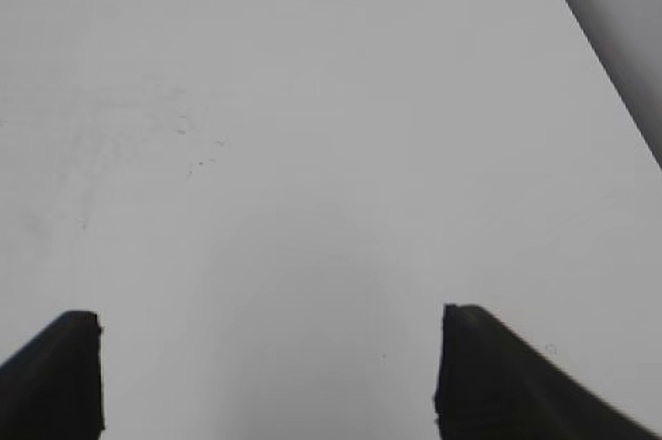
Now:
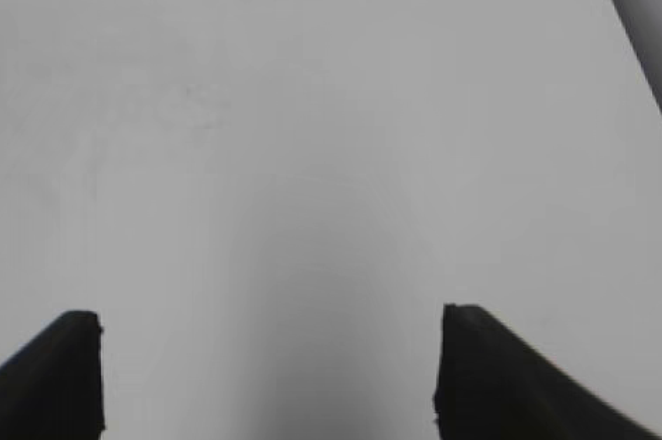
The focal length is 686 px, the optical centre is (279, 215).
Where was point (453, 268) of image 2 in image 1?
[451, 298]
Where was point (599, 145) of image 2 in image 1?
[592, 180]
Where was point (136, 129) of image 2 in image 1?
[129, 166]
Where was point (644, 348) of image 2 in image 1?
[653, 377]
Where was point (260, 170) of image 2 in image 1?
[252, 204]
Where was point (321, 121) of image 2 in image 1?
[314, 159]
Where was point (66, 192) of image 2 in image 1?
[56, 225]
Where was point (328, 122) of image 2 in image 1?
[321, 160]
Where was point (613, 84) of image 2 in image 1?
[602, 126]
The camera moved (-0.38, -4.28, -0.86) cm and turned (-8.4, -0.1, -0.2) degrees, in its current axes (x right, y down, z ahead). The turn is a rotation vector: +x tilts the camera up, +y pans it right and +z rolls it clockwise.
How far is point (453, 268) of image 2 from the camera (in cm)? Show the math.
Match in image 1: (451, 298)
Lens distortion: small
With the camera's turn undone = (451, 298) rotated by (8.4, 0.1, 0.2) degrees = (451, 198)
Disparity in y = 198 - 268 = -70 px
Pixels from centre = 198 - 215 = -17 px
Depth = (focal length * move down - pixels from centre * move ahead) / disparity = (686 * (-4.28) - (-17) * (-0.86)) / (-70) = (-2936.08 - 14.62) / (-70) = -2950.7 / (-70) = 42.2 cm
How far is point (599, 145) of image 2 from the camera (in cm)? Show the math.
Match in image 1: (592, 180)
Lens distortion: small
With the camera's turn undone = (592, 180) rotated by (8.4, 0.1, 0.2) degrees = (600, 79)
Disparity in y = 79 - 145 = -66 px
Pixels from centre = 79 - 215 = -136 px
Depth = (focal length * move down - pixels from centre * move ahead) / disparity = (686 * (-4.28) - (-136) * (-0.86)) / (-66) = (-2936.08 - 116.96) / (-66) = -3053.04 / (-66) = 46.3 cm
